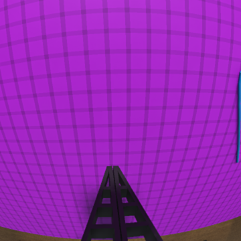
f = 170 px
Input: Let me check the distance from the spot at pixel <22, 200> to the spot at pixel <91, 134>. (Unit: inches)
Output: around 5.9 in
Input: Which has the lower depth value, the spot at pixel <91, 134> or the spot at pixel <24, 47>?
Output: the spot at pixel <24, 47>
Input: how far between the spot at pixel <24, 47> and the spot at pixel <155, 69>
(Unit: inches)
Output: around 3.9 in
Input: Hey, which is nearer the camera, the spot at pixel <205, 70> or the spot at pixel <125, 171>?
Output: the spot at pixel <205, 70>
Input: How far away does the spot at pixel <22, 200> sit from the point where this was shot (inches)?
Output: around 7.4 in
Input: camera to the spot at pixel <73, 203> distance pls
(Unit: inches)
Output: around 7.5 in
Input: From the camera, how far is the spot at pixel <155, 69> (inches)?
Output: around 4.8 in
Input: how far is it the spot at pixel <205, 70> to the spot at pixel <73, 203>
(Unit: inches)
Output: around 7.9 in
